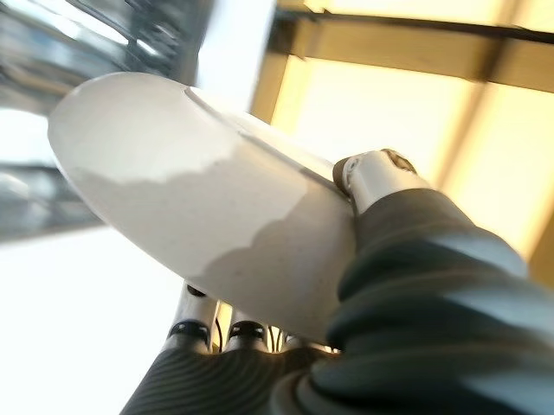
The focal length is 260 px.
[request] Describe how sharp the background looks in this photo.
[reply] The background is blurry, with its details smeared and out of focus.
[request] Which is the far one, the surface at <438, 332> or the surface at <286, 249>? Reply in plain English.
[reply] It's the surface at <286, 249>.
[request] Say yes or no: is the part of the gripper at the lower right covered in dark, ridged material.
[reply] Yes, the part at the lower right has a dark, ridged covering.
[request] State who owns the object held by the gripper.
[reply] I can't tell who owns it from the photo.
